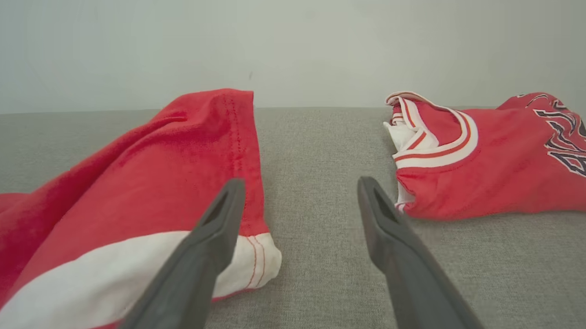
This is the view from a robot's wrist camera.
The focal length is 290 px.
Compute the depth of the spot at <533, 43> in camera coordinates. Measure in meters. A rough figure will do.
0.46 meters
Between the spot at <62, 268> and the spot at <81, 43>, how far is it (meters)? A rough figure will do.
0.62 meters
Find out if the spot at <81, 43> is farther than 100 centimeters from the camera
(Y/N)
N
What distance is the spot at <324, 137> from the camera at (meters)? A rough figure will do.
0.32 meters
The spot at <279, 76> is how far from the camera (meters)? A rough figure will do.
0.56 meters
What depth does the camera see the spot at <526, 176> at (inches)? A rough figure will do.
8 inches
